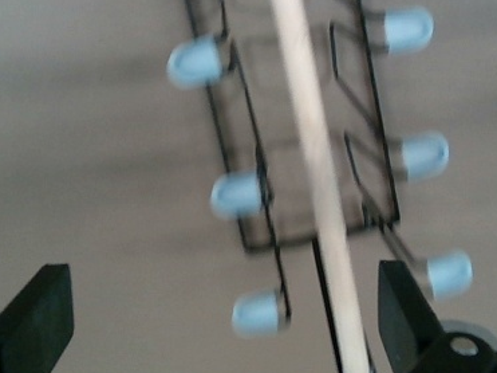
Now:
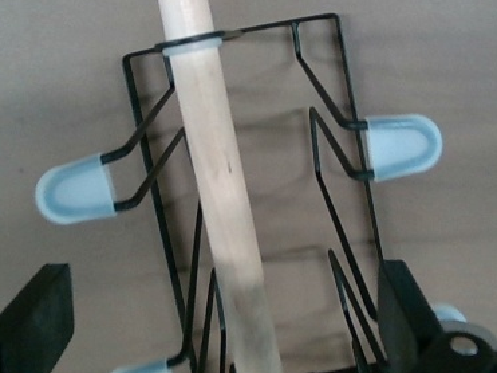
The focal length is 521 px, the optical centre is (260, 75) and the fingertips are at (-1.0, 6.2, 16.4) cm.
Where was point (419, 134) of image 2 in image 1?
[419, 20]
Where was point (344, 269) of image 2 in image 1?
[364, 141]
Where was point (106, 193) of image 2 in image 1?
[213, 64]
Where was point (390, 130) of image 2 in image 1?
[402, 18]
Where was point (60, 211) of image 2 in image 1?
[185, 74]
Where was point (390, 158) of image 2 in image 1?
[400, 36]
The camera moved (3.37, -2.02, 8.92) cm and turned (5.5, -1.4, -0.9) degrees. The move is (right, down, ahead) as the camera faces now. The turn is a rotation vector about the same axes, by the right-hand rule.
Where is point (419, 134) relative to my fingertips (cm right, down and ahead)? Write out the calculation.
Match in image 1: (419, 20)
Lens distortion: small
Without the rotation = (419, 20) rotated by (-5.5, 1.4, 0.9) degrees = (433, 73)
Shift in y = 73 - 134 = -61 px
Pixels from centre = 73 - 75 = -2 px
Depth = (focal length * move down - pixels from centre * move ahead) / shift = (521 * (-2.02) - (-2) * 8.92) / (-61) = (-1052.42 - (-17.84)) / (-61) = -1034.58 / (-61) = 17.0 cm
Right of the camera = (x - centre x) * depth / focal length = (419 - 260) * 17.0 / 521 = 5.2 cm
Down from the camera = (y - centre y) * depth / focal length = (134 - 75) * 17.0 / 521 = 1.9 cm
Offset = (right, down, depth) - fingertips = (5.2, 1.9, 17.0) - (-1.0, 6.2, 16.4) = (6.2, -4.3, 0.6) cm
Would closing now pinch that exact spot? no
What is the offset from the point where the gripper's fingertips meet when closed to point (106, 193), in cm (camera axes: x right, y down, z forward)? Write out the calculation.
Match in image 1: (213, 64)
Lens distortion: small
Without the rotation = (213, 64) rotated by (-5.5, 1.4, 0.9) degrees = (226, 113)
Shift in x = 226 - 106 = 120 px
Pixels from centre = 226 - 260 = -34 px
Depth = (focal length * move right - pixels from centre * move ahead) / shift = (521 * 3.37 - (-34) * 8.92) / 120 = (1755.77 - (-303.28)) / 120 = 2059.05 / 120 = 17.2 cm
Right of the camera = (x - centre x) * depth / focal length = (106 - 260) * 17.2 / 521 = -5.1 cm
Down from the camera = (y - centre y) * depth / focal length = (193 - 75) * 17.2 / 521 = 3.9 cm
Offset = (right, down, depth) - fingertips = (-5.1, 3.9, 17.2) - (-1.0, 6.2, 16.4) = (-4.1, -2.3, 0.8) cm
Would closing now pinch that exact spot? no
